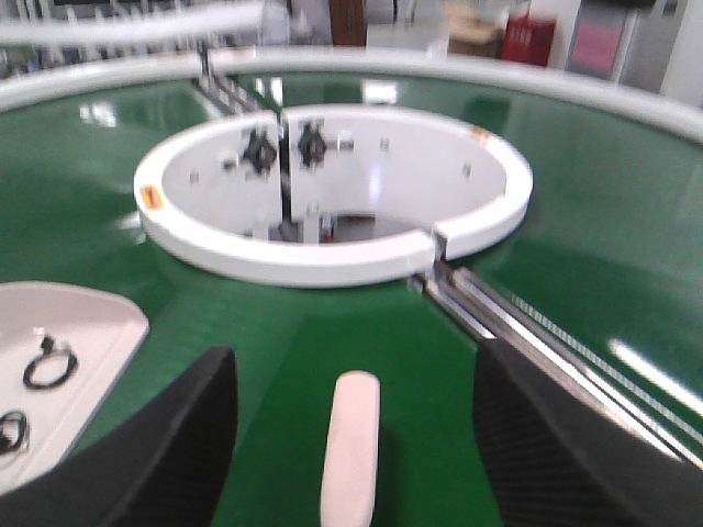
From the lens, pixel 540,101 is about 1391 millimeters away.
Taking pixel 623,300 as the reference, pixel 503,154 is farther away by 291 millimeters.
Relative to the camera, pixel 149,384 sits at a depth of 530 millimeters.
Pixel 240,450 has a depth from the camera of 468 millimeters.
